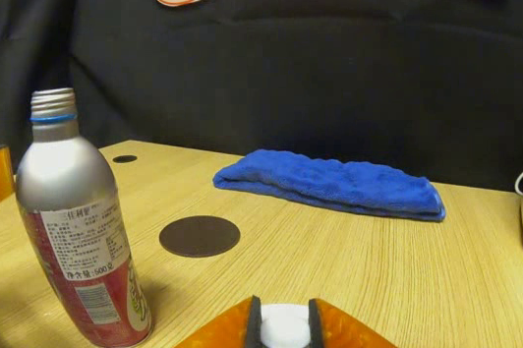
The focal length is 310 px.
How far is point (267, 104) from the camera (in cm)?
60.4
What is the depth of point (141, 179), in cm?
52.9
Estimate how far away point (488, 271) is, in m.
0.27
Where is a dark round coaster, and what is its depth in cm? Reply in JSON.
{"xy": [197, 236], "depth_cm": 35.2}
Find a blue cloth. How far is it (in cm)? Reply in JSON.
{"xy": [359, 187], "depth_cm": 46.5}
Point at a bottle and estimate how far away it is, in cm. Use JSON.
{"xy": [66, 182], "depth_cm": 13.2}
